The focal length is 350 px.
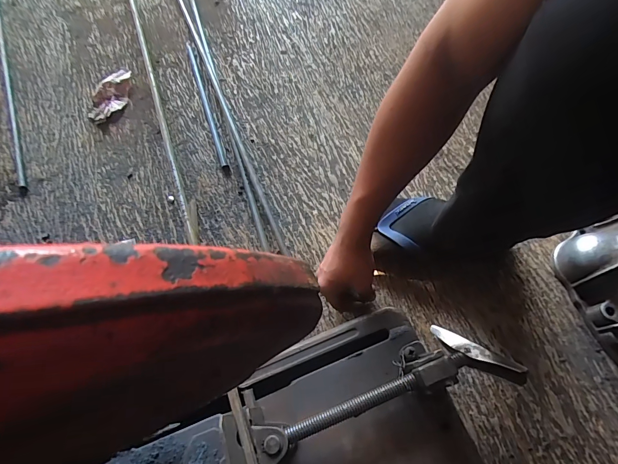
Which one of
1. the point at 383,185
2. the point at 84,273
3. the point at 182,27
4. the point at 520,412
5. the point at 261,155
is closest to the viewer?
the point at 84,273

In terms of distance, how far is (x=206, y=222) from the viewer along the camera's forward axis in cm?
59.9

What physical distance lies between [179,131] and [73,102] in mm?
245

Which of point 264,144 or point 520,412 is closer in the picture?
point 520,412

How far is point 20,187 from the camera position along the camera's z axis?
63.0cm

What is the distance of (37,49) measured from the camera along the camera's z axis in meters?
0.791

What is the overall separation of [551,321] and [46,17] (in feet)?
3.968

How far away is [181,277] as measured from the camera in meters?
0.078

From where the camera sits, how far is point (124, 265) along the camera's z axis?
0.233ft

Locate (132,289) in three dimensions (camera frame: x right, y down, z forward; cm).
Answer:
(-3.5, 1.1, 6.9)

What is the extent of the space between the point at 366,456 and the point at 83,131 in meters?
0.731

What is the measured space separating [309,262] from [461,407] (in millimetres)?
292

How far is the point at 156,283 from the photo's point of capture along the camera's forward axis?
73mm

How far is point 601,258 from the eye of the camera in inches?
19.22

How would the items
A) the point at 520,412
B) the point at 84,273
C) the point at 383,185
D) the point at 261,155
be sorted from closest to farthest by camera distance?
1. the point at 84,273
2. the point at 383,185
3. the point at 520,412
4. the point at 261,155

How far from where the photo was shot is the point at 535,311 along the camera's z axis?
1.717 feet

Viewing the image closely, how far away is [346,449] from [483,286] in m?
0.321

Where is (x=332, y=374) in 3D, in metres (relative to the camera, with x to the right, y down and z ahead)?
(0.028, 0.174, 0.428)

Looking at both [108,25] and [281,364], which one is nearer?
[281,364]

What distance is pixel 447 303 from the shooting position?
1.738 feet

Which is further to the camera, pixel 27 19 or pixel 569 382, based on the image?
pixel 27 19

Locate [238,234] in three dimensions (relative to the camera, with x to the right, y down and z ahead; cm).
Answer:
(-11.9, 0.4, 58.8)

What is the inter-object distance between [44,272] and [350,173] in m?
0.601
